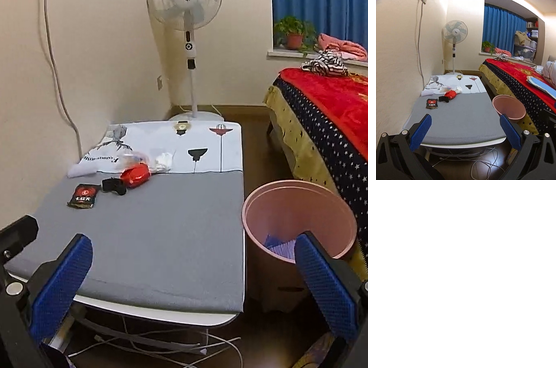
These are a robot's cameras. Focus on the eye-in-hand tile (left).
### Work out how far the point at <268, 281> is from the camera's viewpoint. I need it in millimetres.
462 mm

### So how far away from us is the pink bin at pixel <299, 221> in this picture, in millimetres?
587 mm

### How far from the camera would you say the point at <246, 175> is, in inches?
48.4 in

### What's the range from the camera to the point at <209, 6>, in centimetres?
118.3 cm

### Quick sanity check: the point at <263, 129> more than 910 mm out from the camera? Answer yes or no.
Yes

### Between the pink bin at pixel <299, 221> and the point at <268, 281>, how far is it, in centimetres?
20.2 cm

